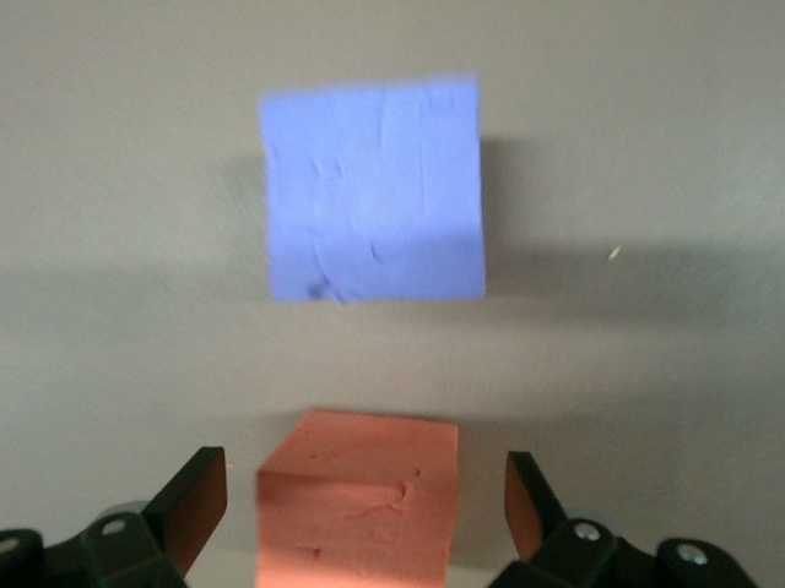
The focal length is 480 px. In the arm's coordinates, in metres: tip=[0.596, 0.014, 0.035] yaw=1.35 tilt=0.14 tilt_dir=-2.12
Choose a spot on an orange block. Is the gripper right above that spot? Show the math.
Orange block: pixel (358, 502)
Going straight down, the gripper lands at: (366, 478)
Gap right in the image ~ 0.002 m
Gap up in the image ~ 0.003 m
Image right, in the arm's axes = (cos(yaw), sin(yaw)) = (cos(1.35), sin(1.35)) = (0.219, 0.976)
Image up, in the arm's axes = (-sin(yaw), cos(yaw)) = (-0.976, 0.219)
Move = gap right * image right + gap up * image up = 0.002 * (0.219, 0.976) + 0.003 * (-0.976, 0.219) = (-0.002, 0.003) m
New position = tip + move = (0.596, 0.014) + (-0.002, 0.003) = (0.594, 0.017) m
Distance to move = sqrt((-0.002)**2 + 0.003**2) = 0.004 m
Lined up (within 0.02 m)? 0.004 < 0.02, so yes
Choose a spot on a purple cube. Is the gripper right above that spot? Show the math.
Purple cube: pixel (374, 195)
Going straight down, the gripper lands at: (366, 478)
Gap right in the image ~ 0.010 m
Gap up in the image ~ 0.092 m
Image right, in the arm's axes = (cos(yaw), sin(yaw)) = (cos(1.35), sin(1.35)) = (0.219, 0.976)
Image up, in the arm's axes = (-sin(yaw), cos(yaw)) = (-0.976, 0.219)
Move = gap right * image right + gap up * image up = 0.010 * (0.219, 0.976) + 0.092 * (-0.976, 0.219) = (-0.088, 0.030) m
New position = tip + move = (0.596, 0.014) + (-0.088, 0.030) = (0.508, 0.044) m
Distance to move = sqrt((-0.088)**2 + 0.030**2) = 0.093 m
Lined up (within 0.02 m)? 0.093 >= 0.02, so no
